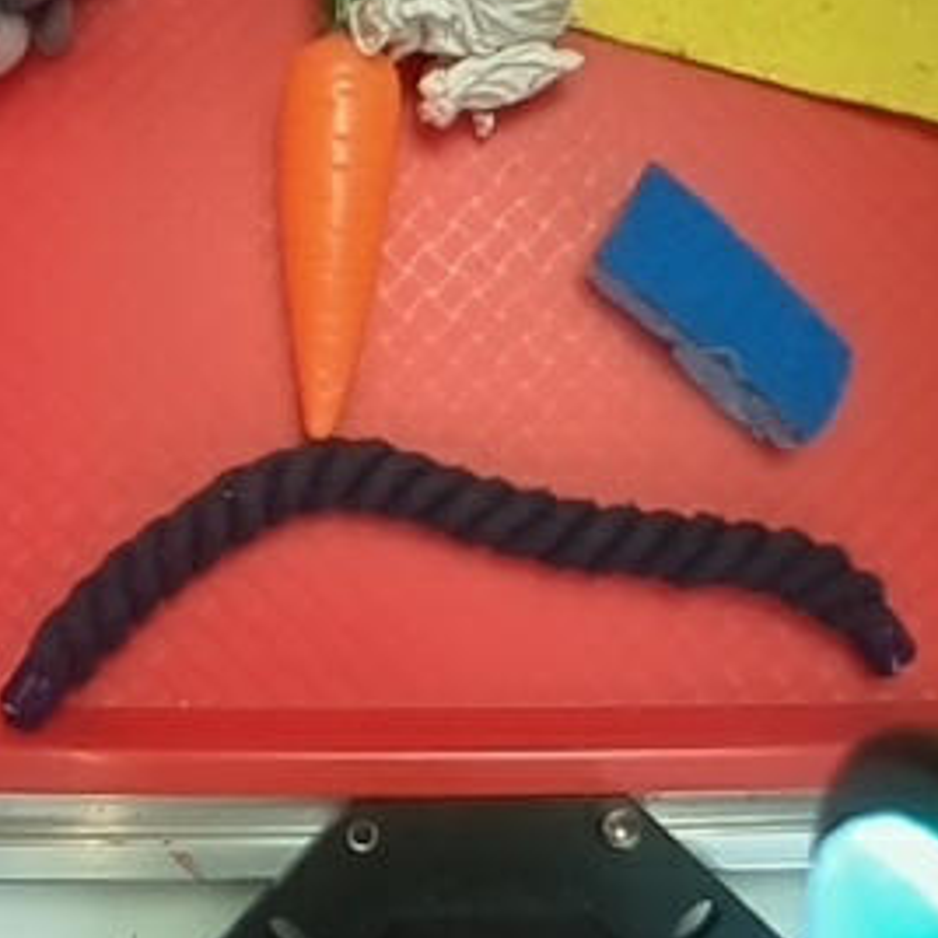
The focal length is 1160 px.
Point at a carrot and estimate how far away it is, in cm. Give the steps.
Location: (334, 229)
Edges: (277, 171), (389, 180)
Size in pixels = sqrt((389 - 277)**2 + (180 - 171)**2) = 112 px
Physical size ~ 2.7 cm
Distance = focal length * physical size / size in pixels = 1160 * 2.7 / 112 = 28.0 cm
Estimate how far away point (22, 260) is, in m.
0.290
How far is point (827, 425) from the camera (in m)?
0.290
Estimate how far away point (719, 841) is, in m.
0.280
